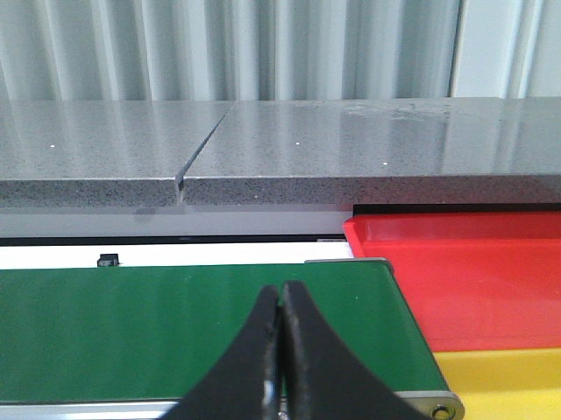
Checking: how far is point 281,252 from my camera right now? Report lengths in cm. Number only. 54.1
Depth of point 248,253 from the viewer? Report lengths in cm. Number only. 54.0
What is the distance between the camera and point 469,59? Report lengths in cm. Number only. 101.3
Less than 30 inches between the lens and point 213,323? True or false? True.
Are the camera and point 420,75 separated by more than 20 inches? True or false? True.
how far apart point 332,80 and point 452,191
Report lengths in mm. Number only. 597
